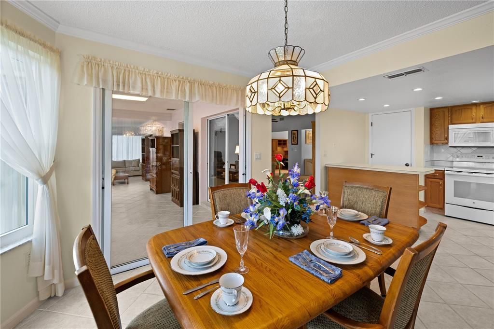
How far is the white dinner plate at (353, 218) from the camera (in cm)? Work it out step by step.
Edge pixels: (337, 217), (368, 216)
True size across the view: about 25.8 cm
Apparent size = sqrt((368 - 337)^2 + (217 - 216)^2) = 31 px
Focal length: about 220 px
Depth = focal length * true size / apparent size = 220 * 25.8 / 31 = 183.1 cm
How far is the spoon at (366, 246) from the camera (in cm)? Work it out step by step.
Edge pixels: (348, 239), (381, 253)
True size across the view: about 22.2 cm
Apparent size = sqrt((381 - 348)^2 + (253 - 239)^2) = 36 px
Depth = focal length * true size / apparent size = 220 * 22.2 / 36 = 135.7 cm
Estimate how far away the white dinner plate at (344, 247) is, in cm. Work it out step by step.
Edge pixels: (309, 247), (366, 257)
True size across the view: about 30.9 cm
Apparent size = sqrt((366 - 309)^2 + (257 - 247)^2) = 58 px
Depth = focal length * true size / apparent size = 220 * 30.9 / 58 = 117.2 cm
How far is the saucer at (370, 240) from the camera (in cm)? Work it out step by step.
Edge pixels: (362, 237), (392, 242)
True size across the view: about 18.9 cm
Apparent size = sqrt((392 - 362)^2 + (242 - 237)^2) = 30 px
Depth = focal length * true size / apparent size = 220 * 18.9 / 30 = 138.6 cm
